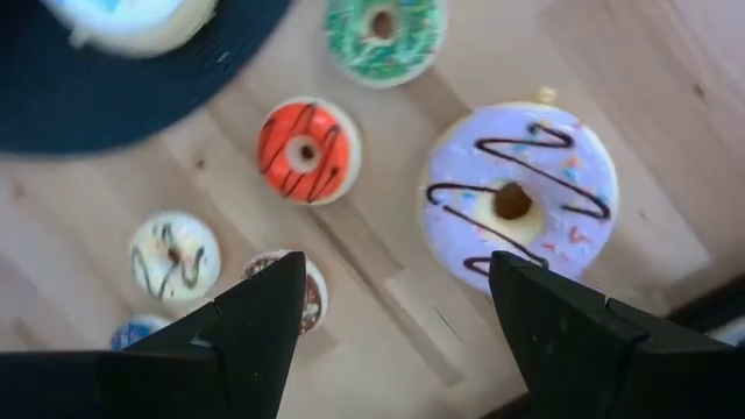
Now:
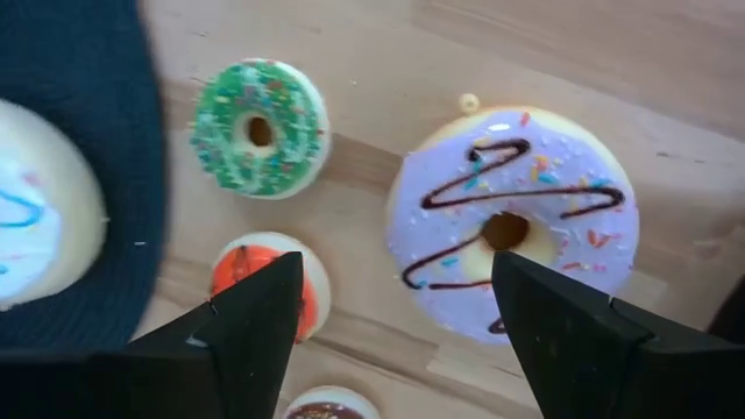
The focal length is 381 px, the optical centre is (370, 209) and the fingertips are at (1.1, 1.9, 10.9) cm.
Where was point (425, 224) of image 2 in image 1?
[469, 159]
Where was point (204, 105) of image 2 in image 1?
out of view
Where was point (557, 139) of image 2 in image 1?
[592, 150]
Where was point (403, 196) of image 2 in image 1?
[465, 130]
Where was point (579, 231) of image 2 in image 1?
[567, 223]
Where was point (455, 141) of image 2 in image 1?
[526, 113]
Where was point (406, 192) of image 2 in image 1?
[470, 129]
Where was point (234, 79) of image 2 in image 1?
out of view
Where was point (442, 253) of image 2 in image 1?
[468, 187]
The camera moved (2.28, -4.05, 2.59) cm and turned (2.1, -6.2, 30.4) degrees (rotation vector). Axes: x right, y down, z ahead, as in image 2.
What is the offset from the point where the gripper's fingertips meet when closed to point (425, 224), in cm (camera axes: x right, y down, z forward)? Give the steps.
In image 1: (469, 159)
Lens distortion: small
With the camera's turn undone = (469, 159) rotated by (-2.1, 6.2, -30.4) degrees = (475, 116)
Shift in y = 116 − 224 = -108 px
Pixels from centre = 116 − 209 = -93 px
Depth = (focal length × move down − pixels from centre × move ahead) / shift = (381 × (-4.05) − (-93) × 2.59) / (-108) = (-1543.05 − (-240.87)) / (-108) = -1302.18 / (-108) = 12.1 cm
Right of the camera = (x − centre x) × depth / focal length = (425 − 370) × 12.1 / 381 = 1.7 cm
Down from the camera = (y − centre y) × depth / focal length = (224 − 209) × 12.1 / 381 = 0.5 cm
From the fingertips = (right, down, depth) − fingertips = (1.7, 0.5, 12.1) − (1.1, 1.9, 10.9) = (0.6, -1.4, 1.2) cm
If I closed now, would that point be between the fingertips? no
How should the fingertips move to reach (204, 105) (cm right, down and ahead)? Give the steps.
In image 1: out of view, so can't triangulate
Estimated depth ≈ 12.8 cm
Right of the camera = (x − centre x) × depth / focal length = (204 − 370) × 12.8 / 381 = -5.6 cm
Down from the camera = (y − centre y) × depth / focal length = (105 − 209) × 12.8 / 381 = -3.5 cm
From the fingertips = (right, down, depth) − fingertips = (-5.6, -3.5, 12.8) − (1.1, 1.9, 10.9) = (-6.7, -5.4, 1.9) cm
If I closed now, would that point be between the fingertips? no
